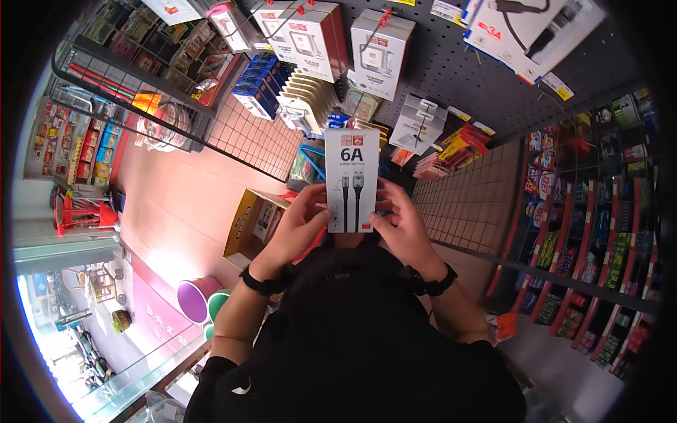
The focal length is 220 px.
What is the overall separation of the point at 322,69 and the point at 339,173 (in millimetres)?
226

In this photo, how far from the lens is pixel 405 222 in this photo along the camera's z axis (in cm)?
33.0

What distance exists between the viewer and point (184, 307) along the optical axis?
45.13 inches

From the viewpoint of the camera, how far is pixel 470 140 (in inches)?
17.56

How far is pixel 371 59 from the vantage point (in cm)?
28.6

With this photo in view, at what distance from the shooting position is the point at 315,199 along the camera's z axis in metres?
0.389

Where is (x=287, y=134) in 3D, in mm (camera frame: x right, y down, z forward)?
(-288, -414, 1067)

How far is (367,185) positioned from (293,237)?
5.54 inches

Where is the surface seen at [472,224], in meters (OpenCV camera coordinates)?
(0.343, 0.030, 0.498)

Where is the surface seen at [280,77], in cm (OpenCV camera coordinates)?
(-18.0, -39.3, 52.6)

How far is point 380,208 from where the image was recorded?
38.3 cm

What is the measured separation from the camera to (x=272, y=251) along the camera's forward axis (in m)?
0.322

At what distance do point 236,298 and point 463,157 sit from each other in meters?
0.632

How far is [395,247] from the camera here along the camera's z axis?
331 mm

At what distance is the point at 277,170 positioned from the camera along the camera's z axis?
115.7cm
